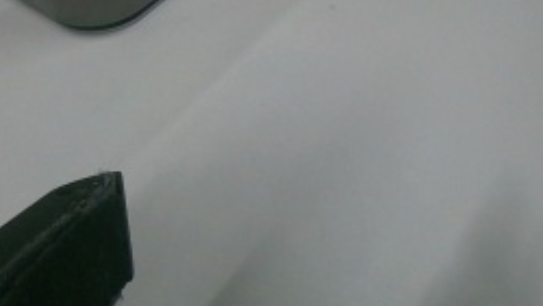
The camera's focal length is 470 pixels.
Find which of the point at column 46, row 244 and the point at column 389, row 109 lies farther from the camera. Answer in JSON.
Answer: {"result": "point at column 389, row 109"}
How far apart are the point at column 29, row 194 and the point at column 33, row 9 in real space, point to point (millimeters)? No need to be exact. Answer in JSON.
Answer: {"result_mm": 79}
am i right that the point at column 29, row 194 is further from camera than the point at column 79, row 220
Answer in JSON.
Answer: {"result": true}
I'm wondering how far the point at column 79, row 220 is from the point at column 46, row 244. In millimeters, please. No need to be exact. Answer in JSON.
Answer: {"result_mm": 8}
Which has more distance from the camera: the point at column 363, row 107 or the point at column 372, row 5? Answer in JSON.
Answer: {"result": "point at column 372, row 5"}
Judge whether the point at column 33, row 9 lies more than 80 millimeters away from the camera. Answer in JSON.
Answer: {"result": true}
